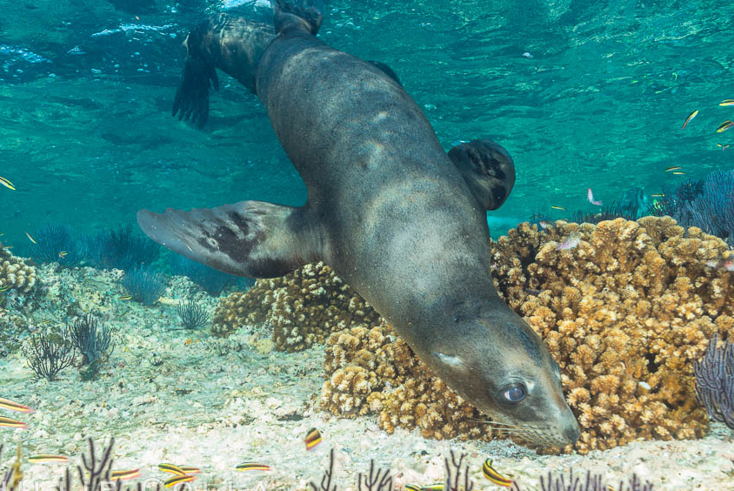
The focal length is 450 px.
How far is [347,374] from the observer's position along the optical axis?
4.29 m

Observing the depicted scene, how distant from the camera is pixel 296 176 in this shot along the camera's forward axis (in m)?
29.2

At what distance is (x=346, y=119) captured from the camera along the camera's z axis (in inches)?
183

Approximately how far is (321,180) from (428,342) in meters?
2.13

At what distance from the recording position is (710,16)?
14.9m

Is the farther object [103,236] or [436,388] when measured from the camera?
[103,236]

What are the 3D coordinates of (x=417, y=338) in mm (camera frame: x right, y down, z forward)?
(382, 708, 3366)

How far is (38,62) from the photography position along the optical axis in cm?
1662

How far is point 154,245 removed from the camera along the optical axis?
14.5 meters

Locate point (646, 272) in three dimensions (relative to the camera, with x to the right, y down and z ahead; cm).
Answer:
(262, 26, 410)

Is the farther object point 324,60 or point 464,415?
point 324,60

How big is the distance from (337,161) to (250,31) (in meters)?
6.20

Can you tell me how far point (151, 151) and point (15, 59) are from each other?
36.6ft

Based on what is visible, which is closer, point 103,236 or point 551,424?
point 551,424

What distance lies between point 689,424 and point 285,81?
5.41 meters

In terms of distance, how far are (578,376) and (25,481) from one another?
403cm

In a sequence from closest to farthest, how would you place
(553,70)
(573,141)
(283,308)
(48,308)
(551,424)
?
(551,424), (283,308), (48,308), (553,70), (573,141)

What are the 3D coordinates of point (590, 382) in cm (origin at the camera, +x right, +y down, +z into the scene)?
(180, 111, 352)

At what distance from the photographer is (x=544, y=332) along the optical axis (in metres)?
3.84

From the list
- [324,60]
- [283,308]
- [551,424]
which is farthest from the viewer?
[283,308]

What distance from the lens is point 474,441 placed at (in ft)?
11.6

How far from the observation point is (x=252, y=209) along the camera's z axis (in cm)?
506

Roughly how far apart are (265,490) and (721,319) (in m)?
3.74
